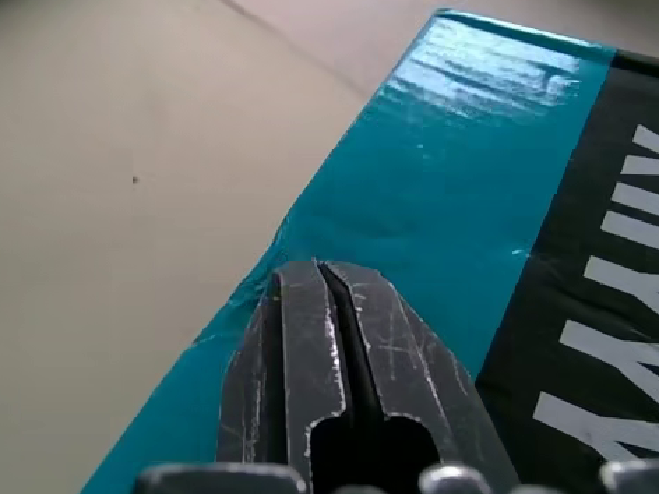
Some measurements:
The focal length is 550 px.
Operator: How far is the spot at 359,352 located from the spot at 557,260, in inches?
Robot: I get 3.0 in.
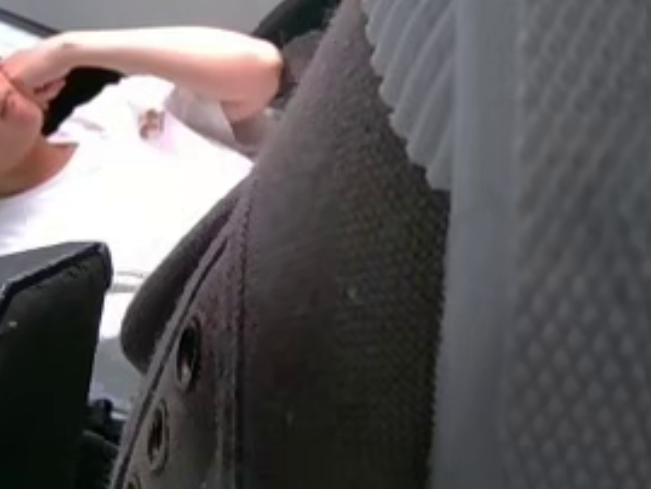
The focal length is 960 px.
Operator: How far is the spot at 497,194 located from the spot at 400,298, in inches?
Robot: I get 0.9 in.
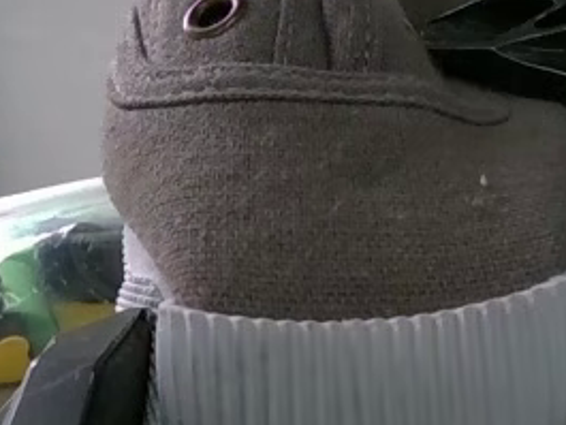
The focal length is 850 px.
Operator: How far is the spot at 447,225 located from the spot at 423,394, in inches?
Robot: I get 0.6 in.
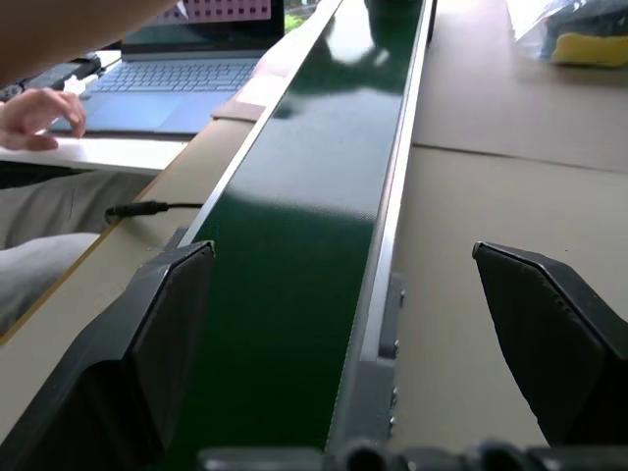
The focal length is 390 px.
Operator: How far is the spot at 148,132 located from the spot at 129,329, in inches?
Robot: I get 18.8 in.
